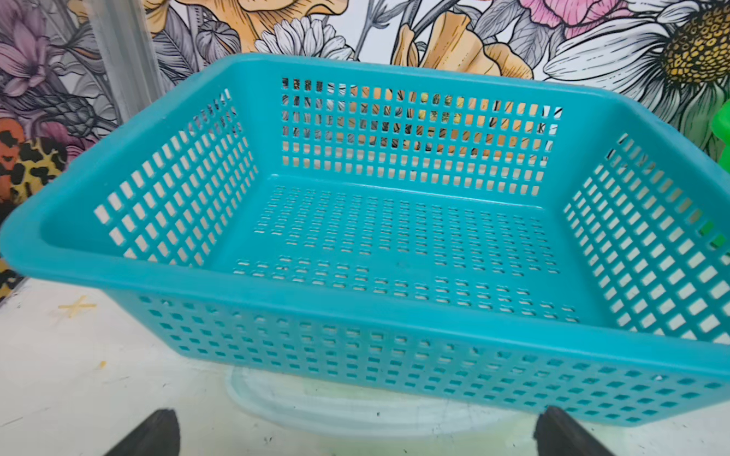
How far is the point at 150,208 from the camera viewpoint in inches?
8.54

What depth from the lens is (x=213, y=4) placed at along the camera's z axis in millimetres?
393

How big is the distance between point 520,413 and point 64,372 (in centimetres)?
26.5

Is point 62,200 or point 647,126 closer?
point 62,200

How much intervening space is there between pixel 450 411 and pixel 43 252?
20.6 cm

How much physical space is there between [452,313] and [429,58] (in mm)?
359

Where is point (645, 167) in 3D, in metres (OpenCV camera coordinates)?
(0.197, -0.040, 0.261)

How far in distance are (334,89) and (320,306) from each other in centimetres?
24.7

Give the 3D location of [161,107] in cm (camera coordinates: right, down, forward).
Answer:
(-13.3, -7.3, 23.8)

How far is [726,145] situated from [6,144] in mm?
586

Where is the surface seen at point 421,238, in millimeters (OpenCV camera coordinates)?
(48, 8, 319)

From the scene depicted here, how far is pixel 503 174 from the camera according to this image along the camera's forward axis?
349 mm

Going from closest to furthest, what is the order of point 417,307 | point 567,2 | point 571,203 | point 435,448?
point 417,307 → point 435,448 → point 571,203 → point 567,2

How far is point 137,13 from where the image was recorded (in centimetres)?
39.0

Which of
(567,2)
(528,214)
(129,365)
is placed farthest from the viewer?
(567,2)

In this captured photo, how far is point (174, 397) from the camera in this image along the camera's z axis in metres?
0.21

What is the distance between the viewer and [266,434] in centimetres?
19.6

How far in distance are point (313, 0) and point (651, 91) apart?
1.296ft

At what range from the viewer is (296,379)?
22.0 cm

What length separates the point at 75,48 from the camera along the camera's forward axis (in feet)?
1.15

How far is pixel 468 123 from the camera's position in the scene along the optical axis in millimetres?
333

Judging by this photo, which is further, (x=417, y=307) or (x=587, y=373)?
(x=587, y=373)

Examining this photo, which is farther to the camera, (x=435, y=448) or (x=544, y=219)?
(x=544, y=219)
